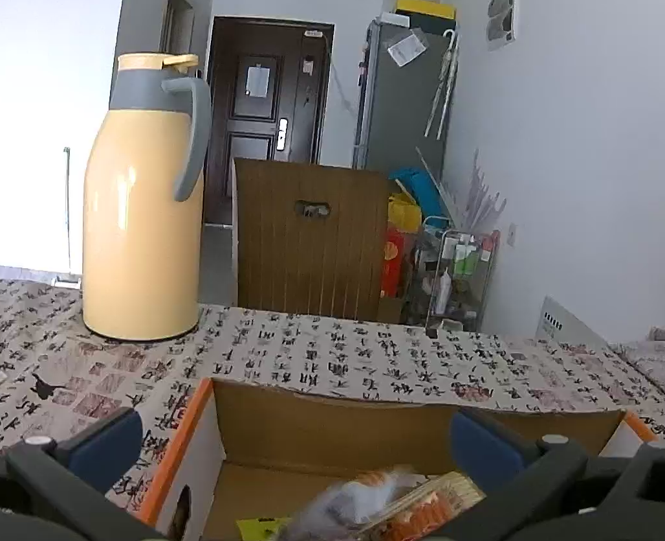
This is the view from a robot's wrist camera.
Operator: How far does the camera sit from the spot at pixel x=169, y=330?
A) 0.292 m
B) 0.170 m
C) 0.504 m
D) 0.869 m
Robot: C) 0.504 m
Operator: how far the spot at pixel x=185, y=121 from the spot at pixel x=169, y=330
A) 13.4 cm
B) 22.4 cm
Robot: B) 22.4 cm
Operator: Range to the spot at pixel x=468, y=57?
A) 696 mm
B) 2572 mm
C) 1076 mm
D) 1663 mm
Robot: B) 2572 mm
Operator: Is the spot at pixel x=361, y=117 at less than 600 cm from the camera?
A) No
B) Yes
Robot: B) Yes
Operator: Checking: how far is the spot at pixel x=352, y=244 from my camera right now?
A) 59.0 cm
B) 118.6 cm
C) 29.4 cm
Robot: B) 118.6 cm
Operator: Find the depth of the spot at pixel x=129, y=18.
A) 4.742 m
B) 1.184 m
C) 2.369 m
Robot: C) 2.369 m
